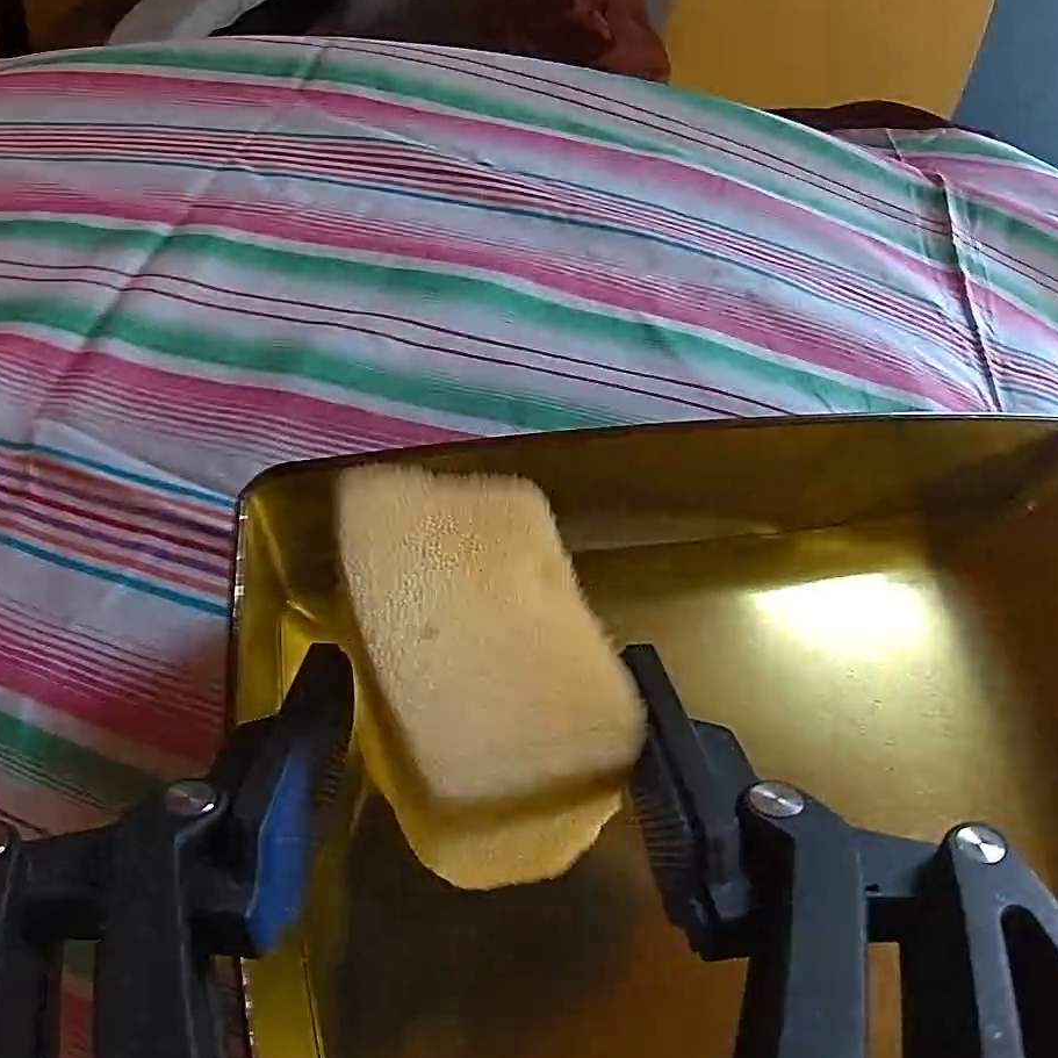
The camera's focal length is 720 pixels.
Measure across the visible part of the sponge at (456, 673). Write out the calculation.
Real span ≈ 4.0 cm
Edge pixels: (363, 685), (614, 654)
Span in pixels = sqrt((614 - 363)^2 + (685 - 654)^2) = 253 px
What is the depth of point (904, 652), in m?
0.182
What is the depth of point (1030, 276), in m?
0.314
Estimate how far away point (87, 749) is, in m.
0.148
